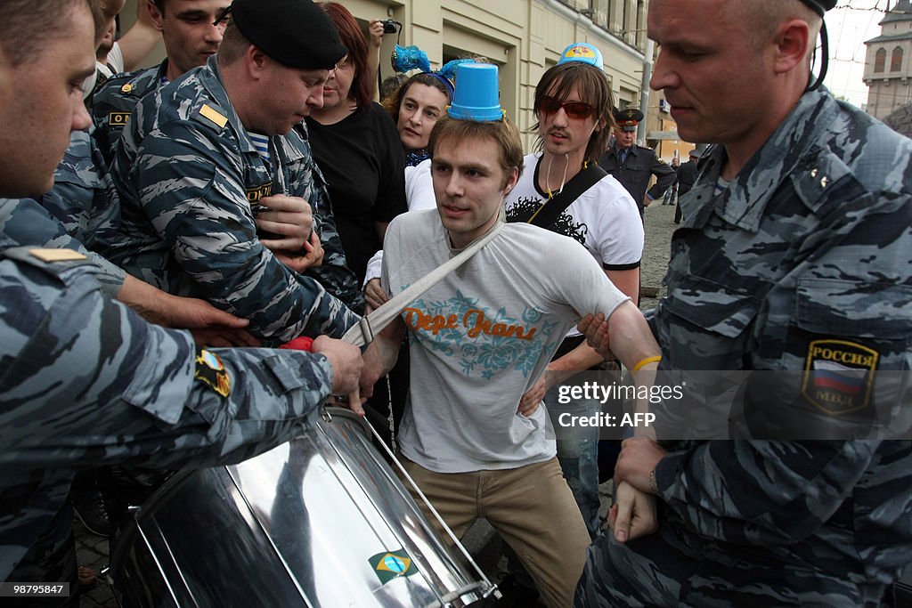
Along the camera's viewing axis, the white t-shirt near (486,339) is 1.85 m out.
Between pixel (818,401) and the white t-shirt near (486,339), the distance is 0.79 m.
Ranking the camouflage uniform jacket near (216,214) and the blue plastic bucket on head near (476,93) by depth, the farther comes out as the blue plastic bucket on head.
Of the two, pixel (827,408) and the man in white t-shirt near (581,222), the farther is the man in white t-shirt near (581,222).
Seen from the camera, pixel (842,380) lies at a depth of 1.17 m.
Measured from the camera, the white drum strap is 1.72 m away.
